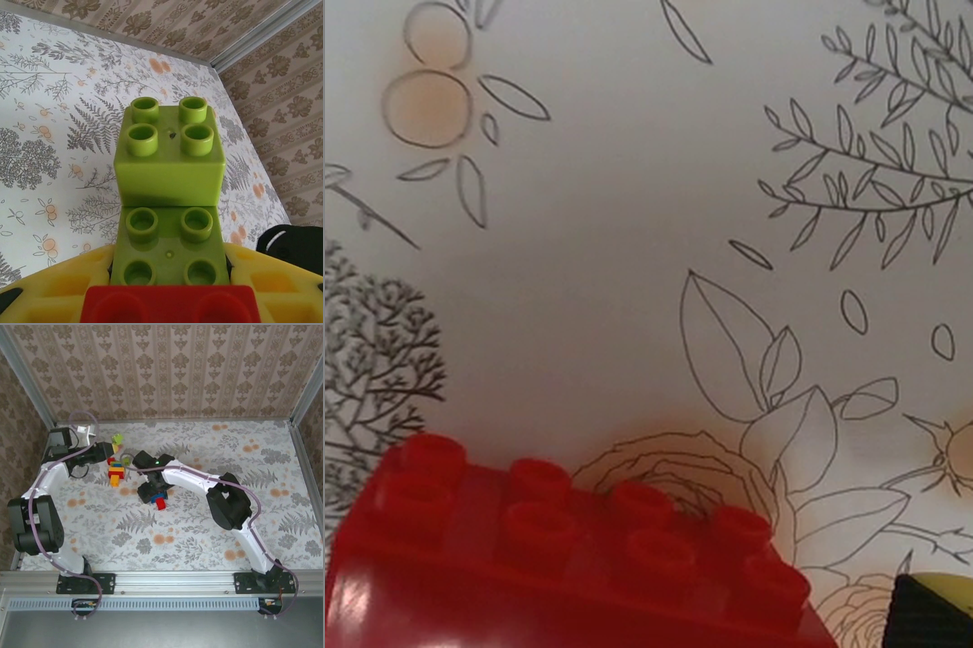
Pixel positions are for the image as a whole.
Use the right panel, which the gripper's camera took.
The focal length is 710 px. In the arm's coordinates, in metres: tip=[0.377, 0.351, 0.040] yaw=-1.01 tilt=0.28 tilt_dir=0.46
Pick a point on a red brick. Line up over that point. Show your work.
Red brick: pixel (581, 570)
Spot straight below the gripper: (576, 612)
Gap right in the picture ≈ 0.001 m
Gap up in the picture ≈ 0.007 m
Picture right, in the arm's axes = (cos(yaw), sin(yaw)) = (cos(-1.01), sin(-1.01)) = (0.532, -0.847)
Picture up, in the arm's axes = (-sin(yaw), cos(yaw)) = (0.847, 0.532)
Move = gap right × picture right + gap up × picture up = 0.001 × (0.532, -0.847) + 0.007 × (0.847, 0.532) = (0.006, 0.003) m
New position = tip + move = (0.377, 0.351) + (0.006, 0.003) = (0.383, 0.354) m
Length of the move = √(0.006² + 0.003²) = 0.007 m
Lined up already (within 0.02 m)? 0.007 < 0.02, so yes
